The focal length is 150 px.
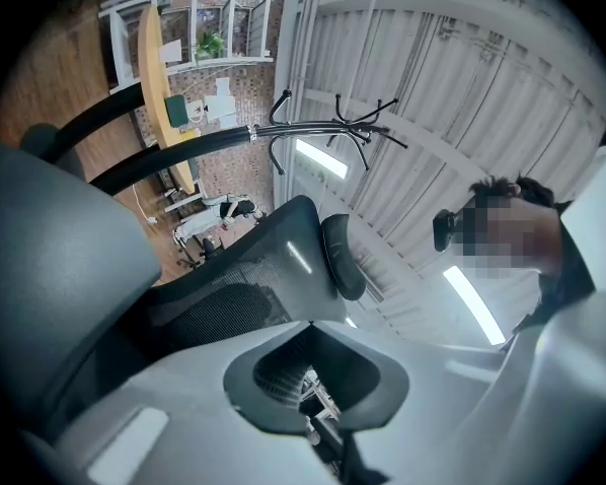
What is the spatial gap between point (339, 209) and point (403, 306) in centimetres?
224.9

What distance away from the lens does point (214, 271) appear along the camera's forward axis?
0.267 metres

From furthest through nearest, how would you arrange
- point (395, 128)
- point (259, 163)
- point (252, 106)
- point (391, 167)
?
point (259, 163)
point (252, 106)
point (391, 167)
point (395, 128)

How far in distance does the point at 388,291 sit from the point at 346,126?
9.888ft

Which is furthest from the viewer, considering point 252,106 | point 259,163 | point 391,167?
point 259,163

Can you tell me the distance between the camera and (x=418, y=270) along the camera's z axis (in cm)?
204.1

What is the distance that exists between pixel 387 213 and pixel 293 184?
2160 millimetres

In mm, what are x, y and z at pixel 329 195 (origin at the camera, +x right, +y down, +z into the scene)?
(526, -928, 2906)

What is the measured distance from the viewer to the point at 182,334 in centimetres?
21.5

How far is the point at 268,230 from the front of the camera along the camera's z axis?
0.353 meters

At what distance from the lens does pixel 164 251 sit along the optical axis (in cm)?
162.5

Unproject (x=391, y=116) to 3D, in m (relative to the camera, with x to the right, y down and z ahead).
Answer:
(0.994, -1.433, 1.288)

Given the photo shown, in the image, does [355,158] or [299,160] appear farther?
[299,160]

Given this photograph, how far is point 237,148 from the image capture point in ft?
8.126

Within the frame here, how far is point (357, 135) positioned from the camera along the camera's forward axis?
47.1 centimetres

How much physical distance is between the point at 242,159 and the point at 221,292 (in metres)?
3.144

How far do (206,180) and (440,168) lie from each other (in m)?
3.621

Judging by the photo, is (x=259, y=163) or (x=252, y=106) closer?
(x=252, y=106)

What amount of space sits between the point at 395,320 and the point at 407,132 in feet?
11.161

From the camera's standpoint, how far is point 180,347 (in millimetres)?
211

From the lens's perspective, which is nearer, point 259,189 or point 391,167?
point 391,167

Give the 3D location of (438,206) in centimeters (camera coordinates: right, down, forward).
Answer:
(164.0, -44.0, 146.9)

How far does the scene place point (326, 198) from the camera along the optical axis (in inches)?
114.80
